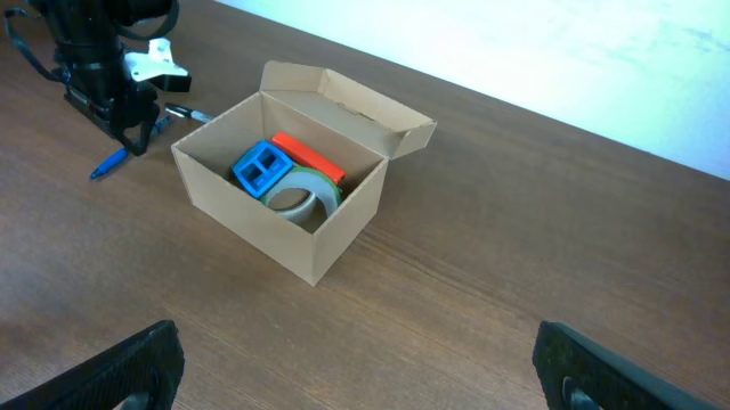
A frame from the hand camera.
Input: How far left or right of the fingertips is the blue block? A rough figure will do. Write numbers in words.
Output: Left by eleven centimetres.
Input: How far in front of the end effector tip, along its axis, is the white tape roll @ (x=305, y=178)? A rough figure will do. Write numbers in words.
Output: Thirty-two centimetres.
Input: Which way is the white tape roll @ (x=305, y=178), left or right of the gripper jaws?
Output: Left.
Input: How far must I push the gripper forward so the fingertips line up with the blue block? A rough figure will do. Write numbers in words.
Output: Thirty-two centimetres.
